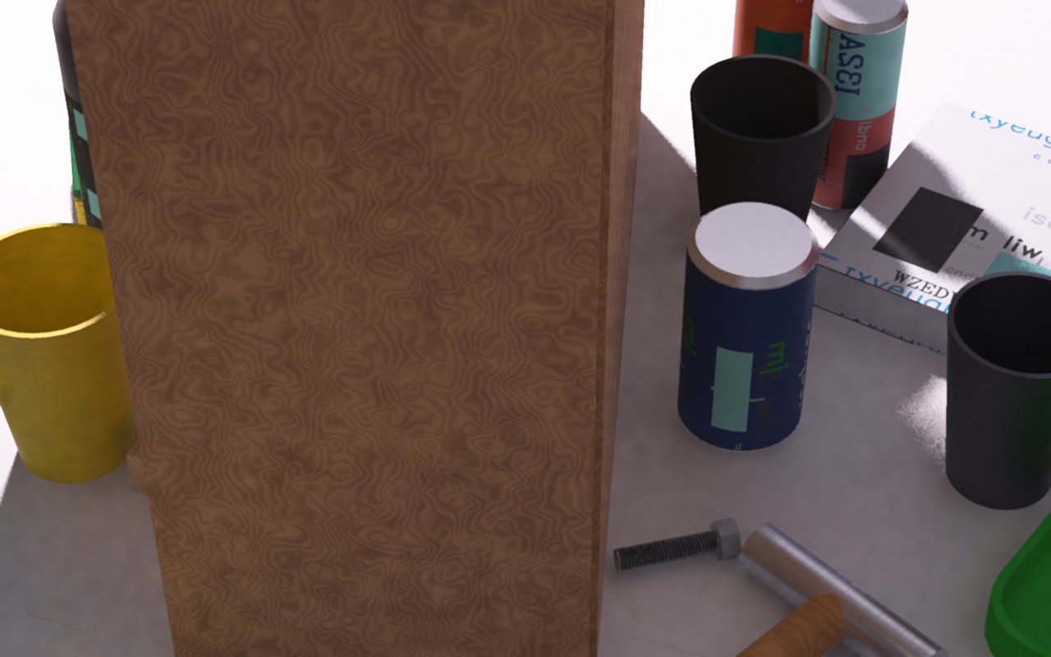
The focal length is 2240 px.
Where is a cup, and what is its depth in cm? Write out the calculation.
Pixel: (67, 369)
Edge pixels: (35, 224), (79, 482)
Apparent size = √((79 - 35)² + (482 - 224)²) = 262 px
Physical size ≈ 13.5 cm
Depth = focal length × physical size / apparent size = 2240 × 13.5 / 262 = 115.4 cm
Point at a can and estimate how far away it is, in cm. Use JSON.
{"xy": [862, 89], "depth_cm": 126.1}
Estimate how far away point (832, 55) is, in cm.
125.2
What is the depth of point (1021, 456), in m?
1.114
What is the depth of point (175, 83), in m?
0.840
